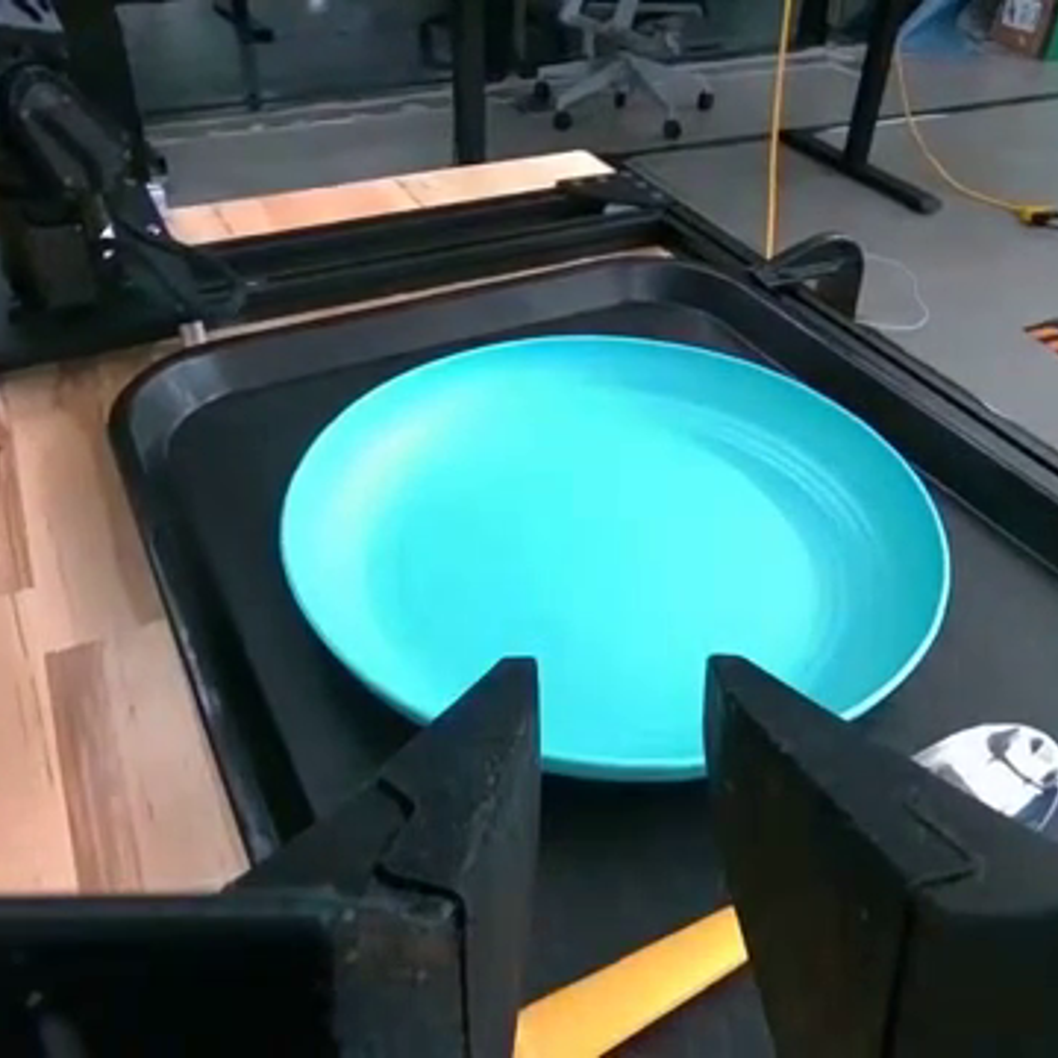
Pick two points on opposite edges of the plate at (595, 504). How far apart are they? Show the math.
True span ≈ 24.2 cm
Edge pixels: (283, 536), (948, 580)
Span in pixels = √((948 − 283)² + (580 − 536)²) = 666 px
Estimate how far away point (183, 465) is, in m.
0.43
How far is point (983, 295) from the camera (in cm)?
264.9
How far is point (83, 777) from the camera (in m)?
0.31
